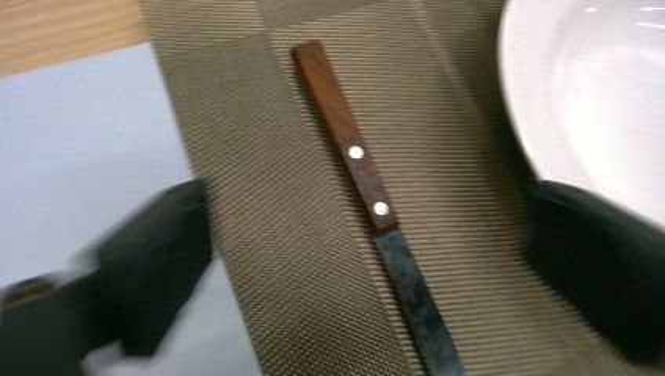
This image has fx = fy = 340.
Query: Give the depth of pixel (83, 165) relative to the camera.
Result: ~14.8 cm
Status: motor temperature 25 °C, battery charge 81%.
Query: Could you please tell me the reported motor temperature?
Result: The motor temperature is 25 °C.
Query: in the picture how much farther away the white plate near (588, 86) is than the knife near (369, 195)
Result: ~3.2 cm
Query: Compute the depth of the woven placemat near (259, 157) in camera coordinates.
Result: ~15.9 cm
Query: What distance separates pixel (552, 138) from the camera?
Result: ~14.7 cm
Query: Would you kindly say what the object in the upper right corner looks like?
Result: A white, round dish
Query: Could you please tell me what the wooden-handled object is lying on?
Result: A woven placemat
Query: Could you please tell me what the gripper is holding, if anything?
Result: Nothing
